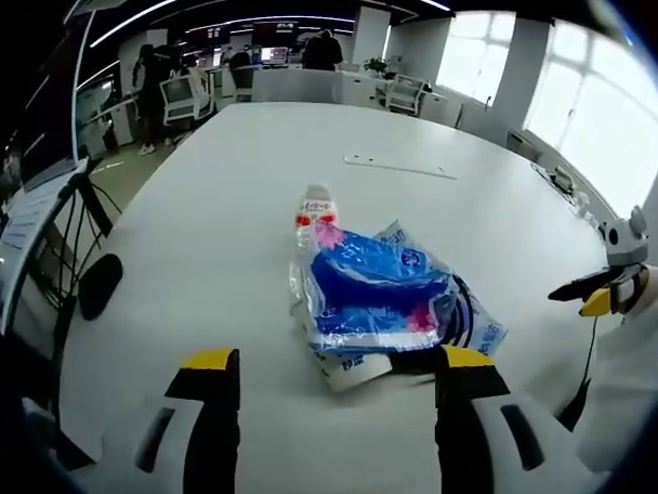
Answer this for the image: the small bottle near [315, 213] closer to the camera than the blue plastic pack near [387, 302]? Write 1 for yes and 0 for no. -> 0
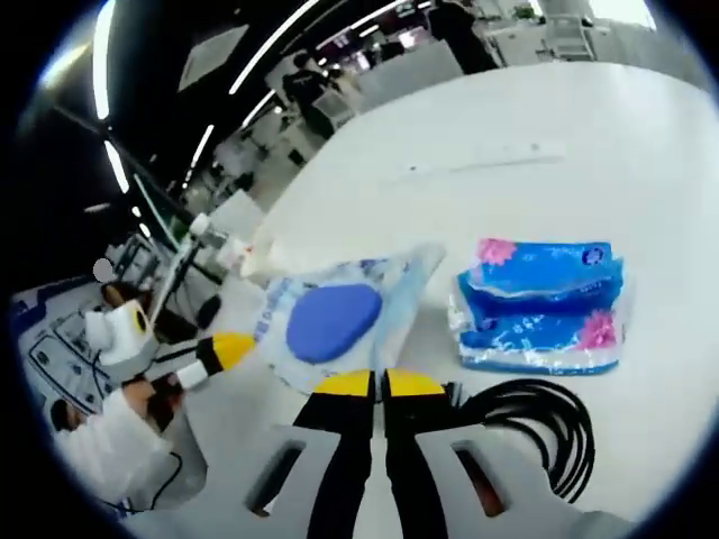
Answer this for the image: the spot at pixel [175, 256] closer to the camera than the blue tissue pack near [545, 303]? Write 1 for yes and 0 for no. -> 0
